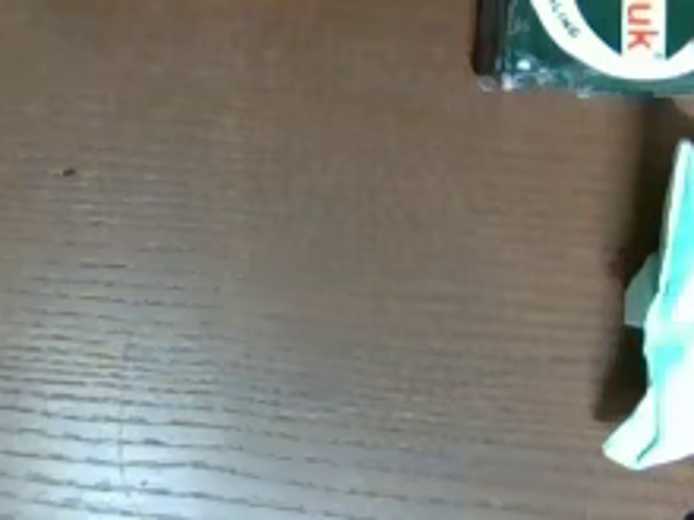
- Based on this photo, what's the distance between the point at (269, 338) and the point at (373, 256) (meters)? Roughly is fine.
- The distance is about 0.03m.
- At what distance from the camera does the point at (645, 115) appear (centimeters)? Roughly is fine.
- 28cm from the camera.
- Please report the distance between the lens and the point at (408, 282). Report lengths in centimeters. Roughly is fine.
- I'd say 28cm.
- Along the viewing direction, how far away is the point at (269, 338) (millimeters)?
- Looks like 275mm.
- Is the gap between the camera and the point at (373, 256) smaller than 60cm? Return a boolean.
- True
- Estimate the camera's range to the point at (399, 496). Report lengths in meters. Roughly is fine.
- Roughly 0.29m.
